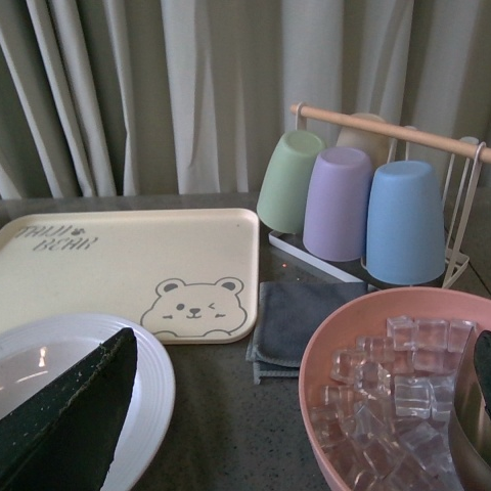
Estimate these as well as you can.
If I add a logo on one half, which half makes it overlap the part of the white plate at (2, 370), right or left?
Left.

If the camera were level and pointing due south, would the white plate at (2, 370) be toward the east or west?
East.

